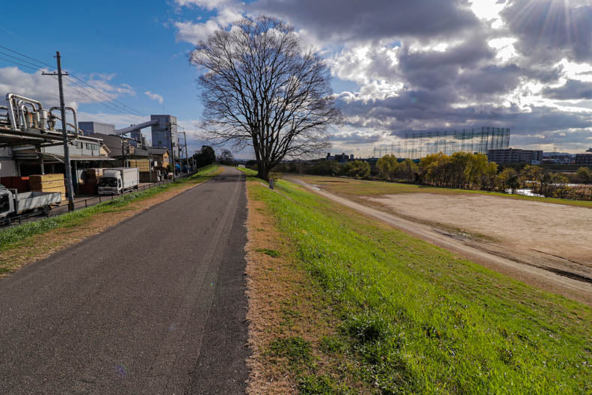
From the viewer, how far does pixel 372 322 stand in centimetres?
445

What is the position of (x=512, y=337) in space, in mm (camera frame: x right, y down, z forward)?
(4704, 3046, 5464)

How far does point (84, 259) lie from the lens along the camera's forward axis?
767 cm

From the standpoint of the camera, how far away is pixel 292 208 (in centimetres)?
1711

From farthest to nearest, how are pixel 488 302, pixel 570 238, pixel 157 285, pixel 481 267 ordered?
pixel 570 238 > pixel 481 267 > pixel 488 302 > pixel 157 285

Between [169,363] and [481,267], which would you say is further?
[481,267]

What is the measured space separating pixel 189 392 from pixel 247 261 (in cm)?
424

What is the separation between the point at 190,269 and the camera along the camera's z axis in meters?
7.07

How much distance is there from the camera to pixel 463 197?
49495 mm

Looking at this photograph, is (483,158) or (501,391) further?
(483,158)

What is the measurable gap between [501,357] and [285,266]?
4835mm

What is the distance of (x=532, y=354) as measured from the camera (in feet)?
15.7

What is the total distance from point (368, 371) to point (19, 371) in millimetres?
4786

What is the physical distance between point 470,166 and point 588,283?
2995 inches

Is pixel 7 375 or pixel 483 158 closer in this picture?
pixel 7 375

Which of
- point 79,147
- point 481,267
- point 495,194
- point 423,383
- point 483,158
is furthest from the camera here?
point 483,158

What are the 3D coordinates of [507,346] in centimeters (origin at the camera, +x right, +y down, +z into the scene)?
(393, 276, 466)

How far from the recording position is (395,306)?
17.4 ft

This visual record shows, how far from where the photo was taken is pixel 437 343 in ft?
14.1

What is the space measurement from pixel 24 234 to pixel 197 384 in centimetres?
1130

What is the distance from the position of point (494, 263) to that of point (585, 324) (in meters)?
6.62

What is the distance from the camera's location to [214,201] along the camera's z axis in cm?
1801

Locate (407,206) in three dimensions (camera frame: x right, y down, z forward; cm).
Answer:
(1678, 131, 3828)
